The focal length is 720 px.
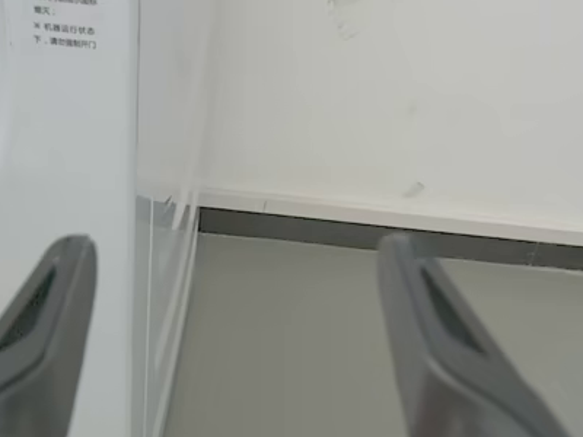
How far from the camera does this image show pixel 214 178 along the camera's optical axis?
106.1 cm

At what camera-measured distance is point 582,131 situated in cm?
102.2

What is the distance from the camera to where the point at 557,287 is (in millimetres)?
1086

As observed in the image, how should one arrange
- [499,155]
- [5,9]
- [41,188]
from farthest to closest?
[499,155] > [41,188] > [5,9]

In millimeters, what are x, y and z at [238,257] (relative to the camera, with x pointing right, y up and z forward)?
(-79, -55, 1052)

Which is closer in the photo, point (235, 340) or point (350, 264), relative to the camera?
point (235, 340)

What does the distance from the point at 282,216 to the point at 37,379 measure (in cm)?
99.9

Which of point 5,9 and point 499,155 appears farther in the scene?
point 499,155

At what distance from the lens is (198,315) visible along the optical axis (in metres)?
0.926

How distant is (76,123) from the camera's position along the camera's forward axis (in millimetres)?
354

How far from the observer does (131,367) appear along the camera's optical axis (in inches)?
17.37

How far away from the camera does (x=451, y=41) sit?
0.961 meters

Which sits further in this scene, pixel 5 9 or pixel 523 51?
pixel 523 51

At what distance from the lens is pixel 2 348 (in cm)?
8.8

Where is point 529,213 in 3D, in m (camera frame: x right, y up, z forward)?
(0.345, 0.009, 1.081)

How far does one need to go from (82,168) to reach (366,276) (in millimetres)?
723

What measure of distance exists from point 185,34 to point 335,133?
1.654 feet

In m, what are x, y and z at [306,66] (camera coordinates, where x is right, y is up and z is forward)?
(0.019, 0.208, 0.980)

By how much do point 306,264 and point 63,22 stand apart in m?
0.758

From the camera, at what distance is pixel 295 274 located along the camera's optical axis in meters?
1.029

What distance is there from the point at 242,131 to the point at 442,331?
0.946 meters

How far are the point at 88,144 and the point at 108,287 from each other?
0.296 ft

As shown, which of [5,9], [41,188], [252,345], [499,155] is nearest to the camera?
[5,9]
